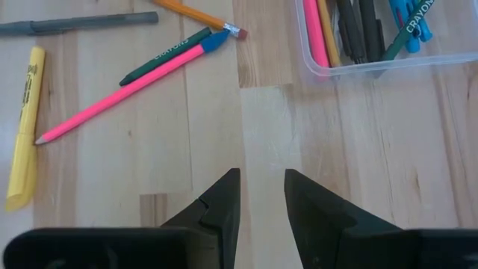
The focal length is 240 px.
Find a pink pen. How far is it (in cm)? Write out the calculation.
Location: (211, 43)
Endpoints: (39, 144), (228, 33)
Apparent size = √((228 − 39)² + (144 − 33)²) = 219 px
Real size ≈ 18.3 cm
Distance = focal length × real size ÷ apparent size = 240 × 18.3 ÷ 219 = 20.1 cm
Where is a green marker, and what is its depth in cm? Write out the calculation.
Location: (188, 43)
Endpoints: (120, 83), (210, 30)
Apparent size = √((210 − 120)² + (83 − 30)²) = 104 px
Real size ≈ 8.8 cm
Distance = focal length × real size ÷ apparent size = 240 × 8.8 ÷ 104 = 20.3 cm
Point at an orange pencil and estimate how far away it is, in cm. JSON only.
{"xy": [214, 23], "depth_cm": 20.5}
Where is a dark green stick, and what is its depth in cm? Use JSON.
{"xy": [404, 36], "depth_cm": 18.1}
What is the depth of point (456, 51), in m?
0.196
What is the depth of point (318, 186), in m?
0.087
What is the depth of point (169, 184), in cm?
19.5
